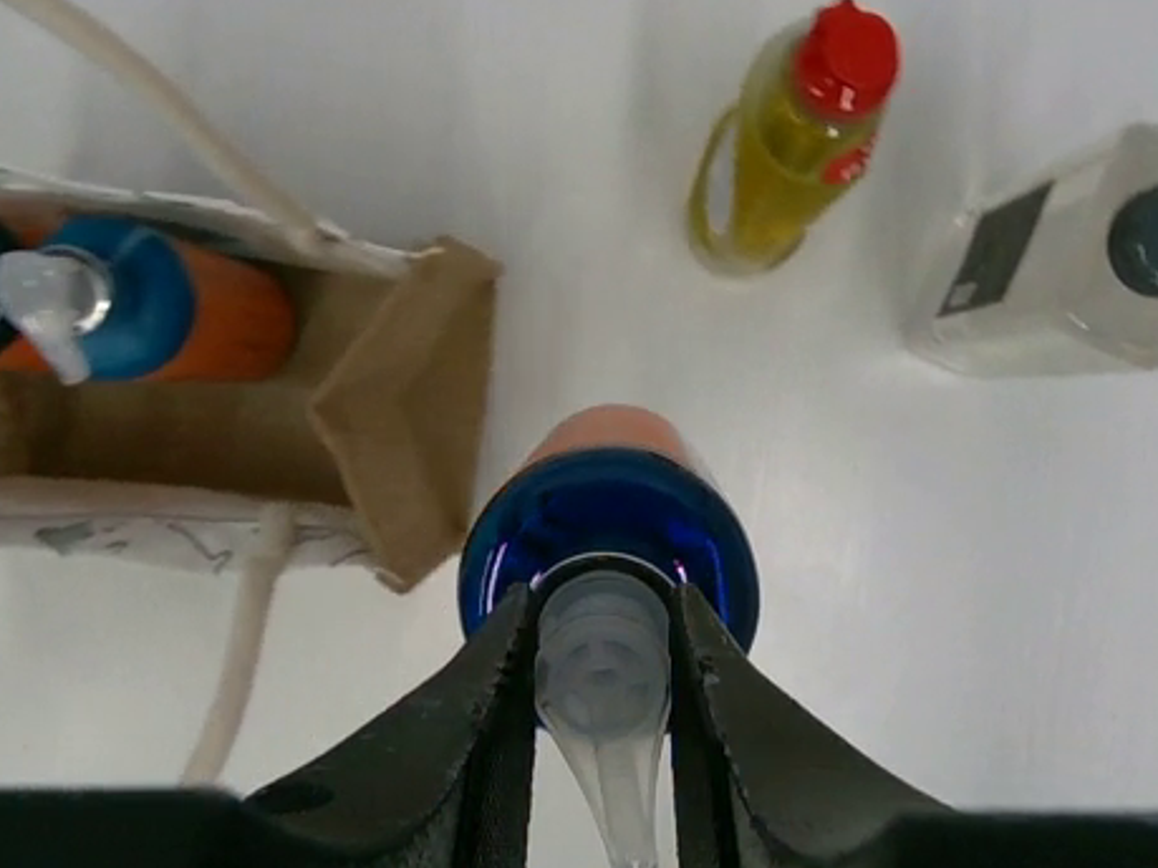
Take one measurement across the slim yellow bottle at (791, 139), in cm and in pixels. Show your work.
Actual size ≈ 4.8 cm
Edges: (734, 103), (858, 181)
Size in the image = √((858 − 734)² + (181 − 103)²) = 146 px
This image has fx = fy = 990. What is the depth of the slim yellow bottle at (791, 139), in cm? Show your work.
Depth = focal length × actual size ÷ size in the image = 990 × 4.8 ÷ 146 = 32.5 cm
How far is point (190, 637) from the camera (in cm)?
47.7
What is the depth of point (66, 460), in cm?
46.5
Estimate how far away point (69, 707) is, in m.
0.477
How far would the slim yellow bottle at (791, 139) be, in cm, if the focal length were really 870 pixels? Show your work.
Depth = focal length × actual size ÷ size in the image = 870 × 4.8 ÷ 146 = 28.6 cm
